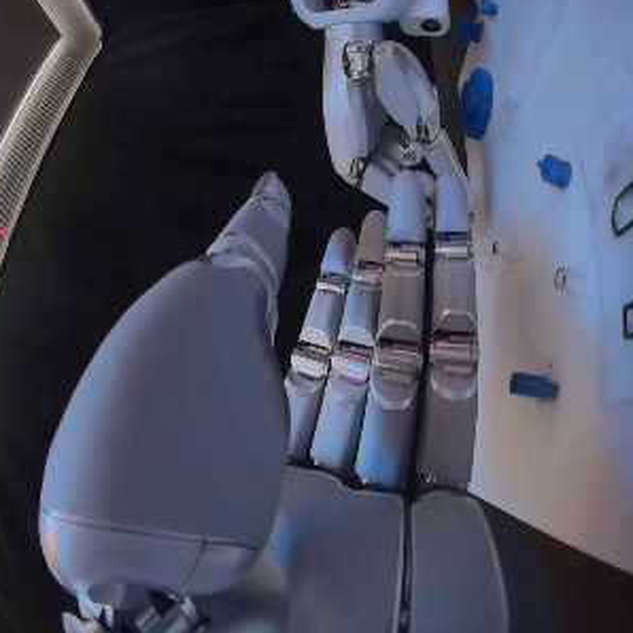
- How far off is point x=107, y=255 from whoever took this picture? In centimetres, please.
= 64.1
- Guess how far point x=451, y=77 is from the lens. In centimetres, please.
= 33.4
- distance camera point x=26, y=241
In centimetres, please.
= 67.1
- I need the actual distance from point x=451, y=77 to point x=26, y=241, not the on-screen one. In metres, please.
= 1.271
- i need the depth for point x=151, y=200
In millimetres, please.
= 655
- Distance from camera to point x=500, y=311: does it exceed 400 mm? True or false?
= False
